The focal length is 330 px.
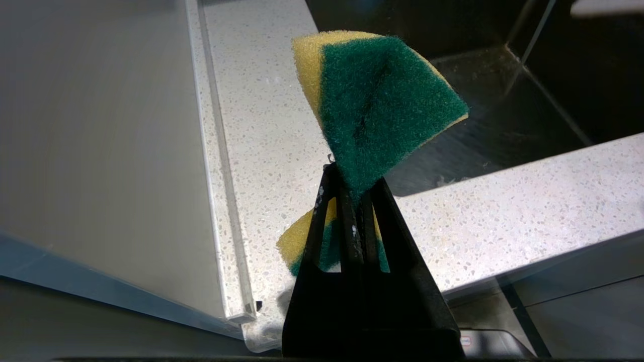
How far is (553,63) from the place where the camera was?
680mm

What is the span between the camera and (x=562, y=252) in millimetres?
331

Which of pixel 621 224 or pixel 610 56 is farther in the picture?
pixel 610 56

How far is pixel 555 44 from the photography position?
0.671 metres

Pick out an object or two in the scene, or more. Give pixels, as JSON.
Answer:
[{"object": "sponge", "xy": [372, 106]}]

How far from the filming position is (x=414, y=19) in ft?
2.299

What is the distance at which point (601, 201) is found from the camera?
35.9cm

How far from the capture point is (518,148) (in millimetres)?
630

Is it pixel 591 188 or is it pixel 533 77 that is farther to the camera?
pixel 533 77

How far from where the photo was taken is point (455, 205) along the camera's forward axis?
35.7cm

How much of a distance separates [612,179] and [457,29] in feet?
1.656

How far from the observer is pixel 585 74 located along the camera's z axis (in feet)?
2.031

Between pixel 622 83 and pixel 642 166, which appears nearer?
pixel 642 166

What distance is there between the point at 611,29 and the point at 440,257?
568 mm

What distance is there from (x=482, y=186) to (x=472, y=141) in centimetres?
31.2

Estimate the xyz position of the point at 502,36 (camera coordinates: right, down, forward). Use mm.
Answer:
(429, -358, 771)

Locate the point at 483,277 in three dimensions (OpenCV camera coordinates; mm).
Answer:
(158, 90, 319)

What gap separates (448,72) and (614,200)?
48.9cm
